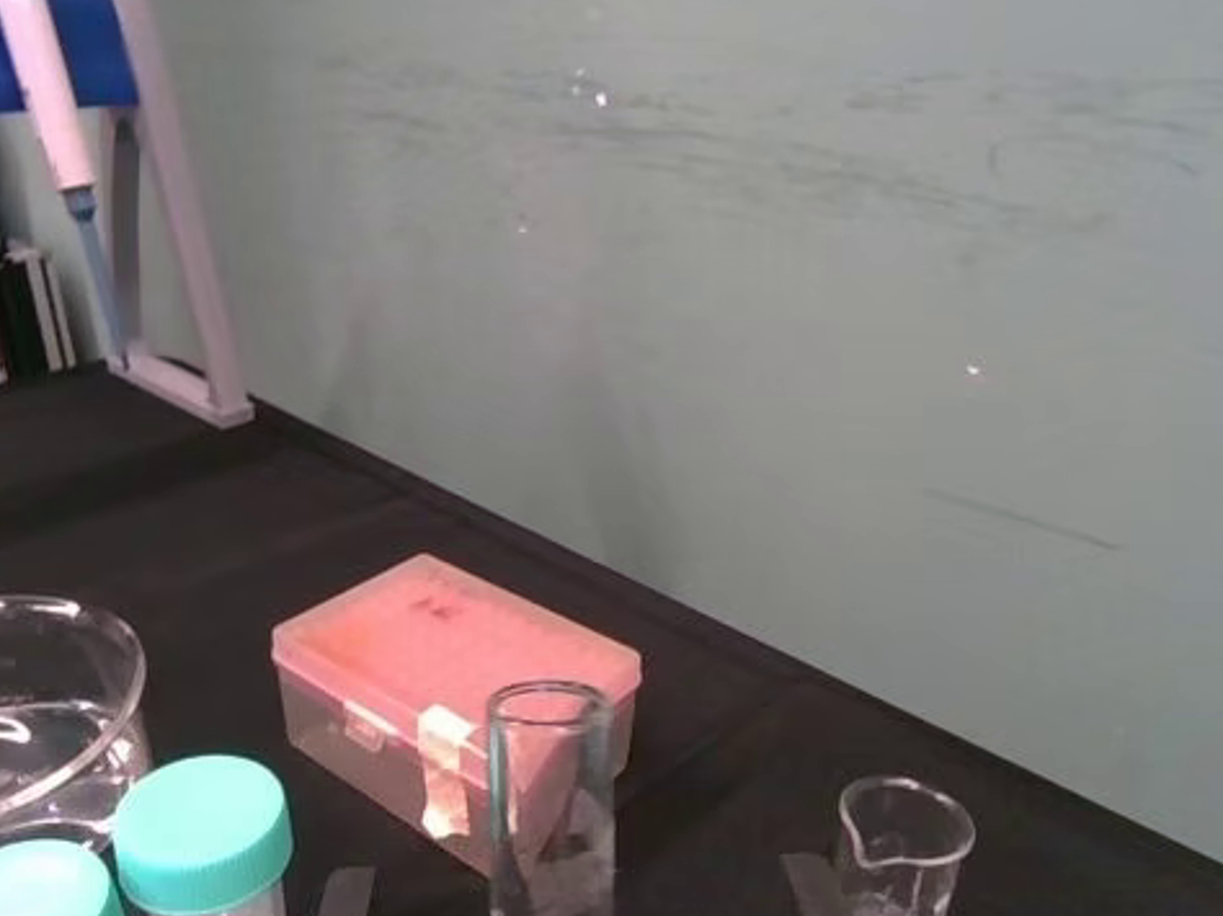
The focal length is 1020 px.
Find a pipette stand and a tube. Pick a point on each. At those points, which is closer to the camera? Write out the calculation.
Pipette stand: at (73, 58), depth ≈ 60.5 cm
Tube: at (550, 883), depth ≈ 14.5 cm
Depths: 14.5 < 60.5
Answer: tube
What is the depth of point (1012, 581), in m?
0.672
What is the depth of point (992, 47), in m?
0.572
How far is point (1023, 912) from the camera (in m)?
0.339
